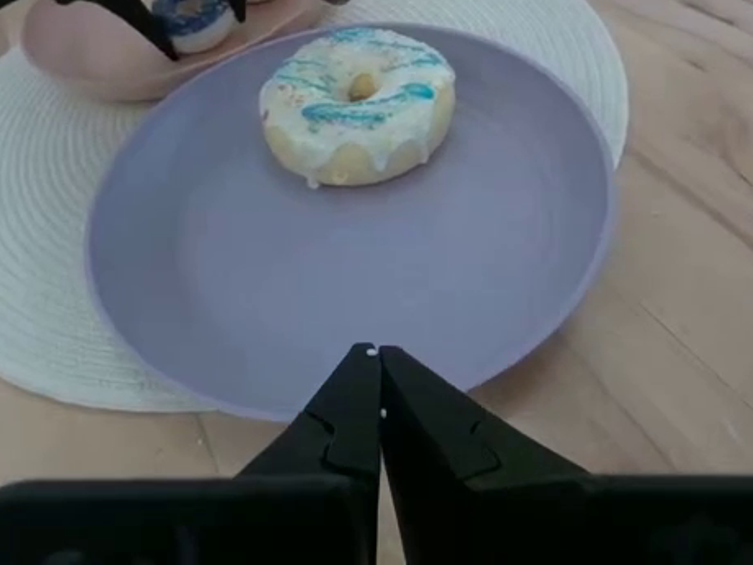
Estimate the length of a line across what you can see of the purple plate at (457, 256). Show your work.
Actual size ≈ 18.9 cm
Opposite edges: (89, 260), (610, 172)
Size in the image = √((610 - 89)² + (260 - 172)²) = 528 px
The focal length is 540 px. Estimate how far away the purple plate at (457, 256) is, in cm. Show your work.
Depth = focal length × actual size / size in the image = 540 × 18.9 / 528 = 19.3 cm
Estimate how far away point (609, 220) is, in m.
0.167
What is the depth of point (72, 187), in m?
0.258
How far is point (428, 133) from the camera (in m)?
0.209
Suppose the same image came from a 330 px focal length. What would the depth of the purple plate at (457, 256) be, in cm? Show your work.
Depth = focal length × actual size / size in the image = 330 × 18.9 / 528 = 11.8 cm
